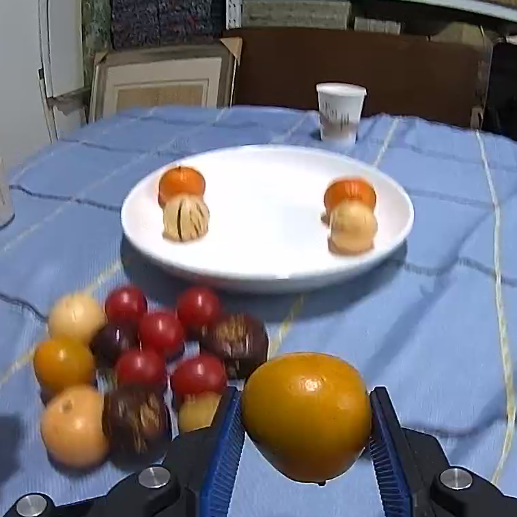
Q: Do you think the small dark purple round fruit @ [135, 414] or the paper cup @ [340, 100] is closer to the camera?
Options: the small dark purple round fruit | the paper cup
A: the small dark purple round fruit
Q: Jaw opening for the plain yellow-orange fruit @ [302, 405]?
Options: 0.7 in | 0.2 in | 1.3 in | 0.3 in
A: 1.3 in
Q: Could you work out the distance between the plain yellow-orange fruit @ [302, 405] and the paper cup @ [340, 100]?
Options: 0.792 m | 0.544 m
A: 0.544 m
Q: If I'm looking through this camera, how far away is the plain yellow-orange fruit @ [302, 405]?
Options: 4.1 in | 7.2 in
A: 4.1 in
